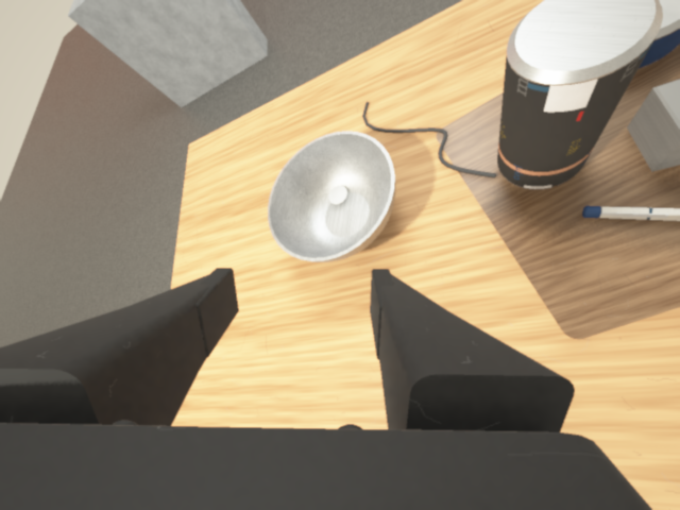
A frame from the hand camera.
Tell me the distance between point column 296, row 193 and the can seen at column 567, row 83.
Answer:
about 249 millimeters
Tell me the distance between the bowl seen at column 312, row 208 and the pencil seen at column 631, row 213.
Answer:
about 279 millimeters
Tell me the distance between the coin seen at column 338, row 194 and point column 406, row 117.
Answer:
about 120 millimeters
